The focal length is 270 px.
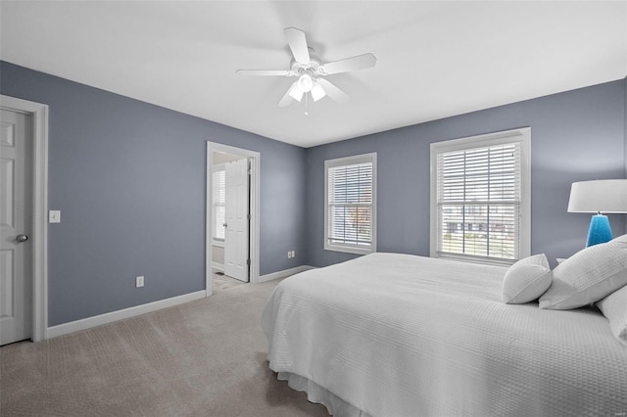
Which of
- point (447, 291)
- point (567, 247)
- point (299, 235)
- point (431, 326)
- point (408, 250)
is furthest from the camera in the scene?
point (299, 235)

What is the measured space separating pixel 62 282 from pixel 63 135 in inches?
56.1

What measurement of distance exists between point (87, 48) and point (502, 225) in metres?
4.49

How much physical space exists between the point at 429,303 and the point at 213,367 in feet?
5.61

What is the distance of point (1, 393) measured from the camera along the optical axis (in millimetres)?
1763

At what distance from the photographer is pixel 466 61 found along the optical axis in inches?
90.0

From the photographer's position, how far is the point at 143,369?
2064 mm

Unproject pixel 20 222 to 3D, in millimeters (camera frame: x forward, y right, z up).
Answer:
(2459, -2677, -130)

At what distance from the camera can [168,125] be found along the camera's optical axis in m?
3.40

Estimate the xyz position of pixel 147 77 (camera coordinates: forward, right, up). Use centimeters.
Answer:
(262, -161, 127)

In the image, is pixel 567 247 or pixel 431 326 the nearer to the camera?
pixel 431 326

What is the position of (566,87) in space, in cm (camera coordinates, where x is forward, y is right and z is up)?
(276, 259, 124)

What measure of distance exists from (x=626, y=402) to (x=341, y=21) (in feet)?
7.40

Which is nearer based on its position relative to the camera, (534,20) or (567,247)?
(534,20)

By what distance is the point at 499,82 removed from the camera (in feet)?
8.74

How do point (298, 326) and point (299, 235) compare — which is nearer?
point (298, 326)

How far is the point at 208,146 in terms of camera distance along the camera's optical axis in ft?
12.5

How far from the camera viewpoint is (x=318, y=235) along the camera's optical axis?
17.1 feet

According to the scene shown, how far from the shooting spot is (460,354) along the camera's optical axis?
117 centimetres

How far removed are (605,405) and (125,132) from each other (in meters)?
4.06

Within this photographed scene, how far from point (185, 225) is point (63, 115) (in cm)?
166

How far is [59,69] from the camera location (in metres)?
2.44

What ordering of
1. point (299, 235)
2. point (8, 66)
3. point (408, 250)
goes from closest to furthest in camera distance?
point (8, 66)
point (408, 250)
point (299, 235)
